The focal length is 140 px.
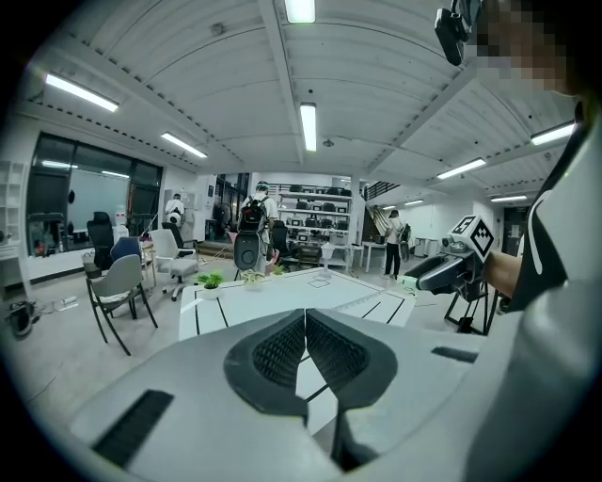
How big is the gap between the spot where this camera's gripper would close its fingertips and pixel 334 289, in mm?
578

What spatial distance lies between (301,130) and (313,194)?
1595 millimetres

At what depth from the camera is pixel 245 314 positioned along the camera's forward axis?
15.42 inches

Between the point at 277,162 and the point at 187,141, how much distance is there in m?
2.482

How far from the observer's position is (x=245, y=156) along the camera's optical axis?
11.887ft

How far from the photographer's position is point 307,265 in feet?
11.452

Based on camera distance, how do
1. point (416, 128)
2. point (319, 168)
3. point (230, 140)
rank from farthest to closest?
1. point (319, 168)
2. point (230, 140)
3. point (416, 128)

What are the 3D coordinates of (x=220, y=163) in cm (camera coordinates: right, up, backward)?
(-266.4, 247.4, -393.7)

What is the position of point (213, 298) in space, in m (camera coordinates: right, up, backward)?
(-0.314, -0.211, -0.436)

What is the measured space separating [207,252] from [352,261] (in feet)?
14.138

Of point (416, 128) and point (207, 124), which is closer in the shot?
point (416, 128)

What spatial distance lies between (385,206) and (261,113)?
511.6 centimetres

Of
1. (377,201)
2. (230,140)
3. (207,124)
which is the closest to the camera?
(207,124)

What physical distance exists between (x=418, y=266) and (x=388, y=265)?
367.8 cm

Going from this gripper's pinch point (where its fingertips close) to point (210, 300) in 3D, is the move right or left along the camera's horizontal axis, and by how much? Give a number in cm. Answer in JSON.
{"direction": "left", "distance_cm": 33.0}

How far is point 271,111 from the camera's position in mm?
1867

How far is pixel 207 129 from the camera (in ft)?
7.185

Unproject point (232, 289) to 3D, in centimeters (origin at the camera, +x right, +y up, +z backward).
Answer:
(-28.8, -20.7, -53.5)

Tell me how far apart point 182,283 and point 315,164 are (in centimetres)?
423.6

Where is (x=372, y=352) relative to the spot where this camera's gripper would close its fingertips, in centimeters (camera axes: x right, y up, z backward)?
(2.6, -0.2, 5.6)

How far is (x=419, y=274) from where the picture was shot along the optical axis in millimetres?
262

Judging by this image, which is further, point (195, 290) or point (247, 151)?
point (247, 151)

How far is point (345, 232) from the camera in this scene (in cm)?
381.1

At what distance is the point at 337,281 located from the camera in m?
0.731

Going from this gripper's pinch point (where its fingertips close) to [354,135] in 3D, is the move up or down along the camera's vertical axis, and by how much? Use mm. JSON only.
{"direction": "up", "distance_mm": 2099}

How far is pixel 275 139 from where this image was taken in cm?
275.4
